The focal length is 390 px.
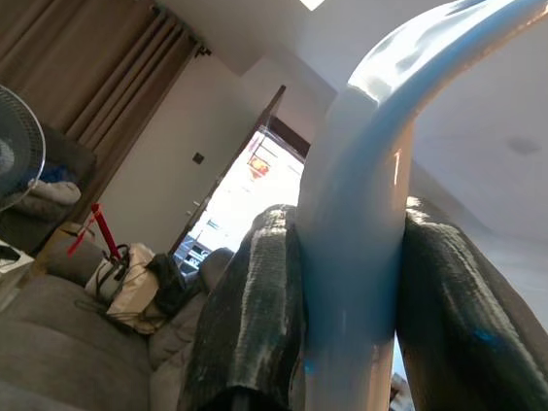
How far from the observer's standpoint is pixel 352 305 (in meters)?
0.077

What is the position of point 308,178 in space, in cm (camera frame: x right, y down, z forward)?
(0.7, -0.5, 7.6)

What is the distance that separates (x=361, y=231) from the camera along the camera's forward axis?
0.233 feet

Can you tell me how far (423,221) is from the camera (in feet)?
0.239

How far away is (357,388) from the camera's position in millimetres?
89

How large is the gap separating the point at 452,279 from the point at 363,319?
0.024 metres

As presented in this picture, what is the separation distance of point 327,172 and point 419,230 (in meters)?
0.020

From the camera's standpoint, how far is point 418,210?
0.253ft

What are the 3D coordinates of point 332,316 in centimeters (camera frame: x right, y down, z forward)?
(1.2, 2.2, 8.0)

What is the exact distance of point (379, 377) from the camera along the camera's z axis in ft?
0.296

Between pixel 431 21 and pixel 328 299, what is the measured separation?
2.18 inches

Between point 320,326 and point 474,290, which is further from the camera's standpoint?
point 320,326

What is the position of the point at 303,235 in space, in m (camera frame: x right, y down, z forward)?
(0.006, 0.006, 0.076)

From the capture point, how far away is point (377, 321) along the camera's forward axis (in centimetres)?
8.0

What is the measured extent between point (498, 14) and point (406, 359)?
0.203ft

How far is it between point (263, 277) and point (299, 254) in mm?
16

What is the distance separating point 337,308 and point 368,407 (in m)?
0.033

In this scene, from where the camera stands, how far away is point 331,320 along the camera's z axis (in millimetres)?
80

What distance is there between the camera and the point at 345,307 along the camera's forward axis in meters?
0.078
